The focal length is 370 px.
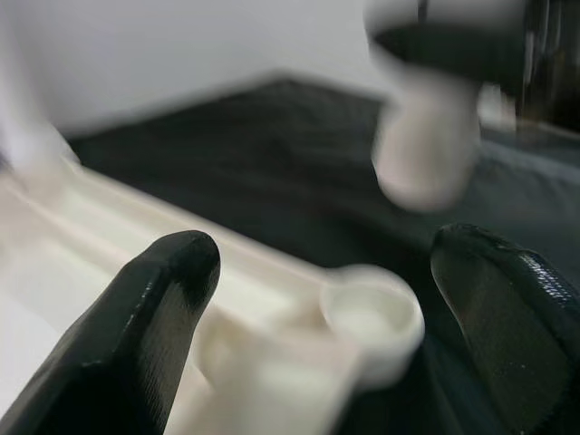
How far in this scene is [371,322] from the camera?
0.722ft

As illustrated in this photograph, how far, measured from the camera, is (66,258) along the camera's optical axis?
261mm

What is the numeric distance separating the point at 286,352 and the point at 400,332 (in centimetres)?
7.1

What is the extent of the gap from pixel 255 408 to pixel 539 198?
36.5cm

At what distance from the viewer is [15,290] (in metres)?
0.24

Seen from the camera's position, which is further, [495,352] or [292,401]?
[292,401]

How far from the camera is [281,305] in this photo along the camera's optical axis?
226mm

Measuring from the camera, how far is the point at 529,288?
0.209 ft

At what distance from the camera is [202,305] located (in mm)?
92

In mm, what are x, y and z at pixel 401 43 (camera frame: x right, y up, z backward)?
(39, 63, -134)

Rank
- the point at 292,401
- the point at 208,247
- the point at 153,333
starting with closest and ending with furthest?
the point at 153,333
the point at 208,247
the point at 292,401

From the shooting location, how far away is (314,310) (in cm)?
22.4

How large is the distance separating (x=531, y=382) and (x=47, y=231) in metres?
0.32

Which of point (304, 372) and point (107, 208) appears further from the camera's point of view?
point (107, 208)

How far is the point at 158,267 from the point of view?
70mm

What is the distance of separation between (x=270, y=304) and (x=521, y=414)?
0.17m

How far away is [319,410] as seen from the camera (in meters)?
0.17

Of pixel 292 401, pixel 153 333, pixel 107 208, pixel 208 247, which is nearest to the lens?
pixel 153 333

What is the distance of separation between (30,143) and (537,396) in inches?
18.43

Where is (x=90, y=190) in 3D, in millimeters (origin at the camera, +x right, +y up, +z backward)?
(-189, 24, -343)

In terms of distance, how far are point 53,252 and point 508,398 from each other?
0.29 m

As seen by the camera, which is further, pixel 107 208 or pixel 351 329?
pixel 107 208

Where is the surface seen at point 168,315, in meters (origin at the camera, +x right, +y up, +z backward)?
(-0.023, -0.018, -0.068)
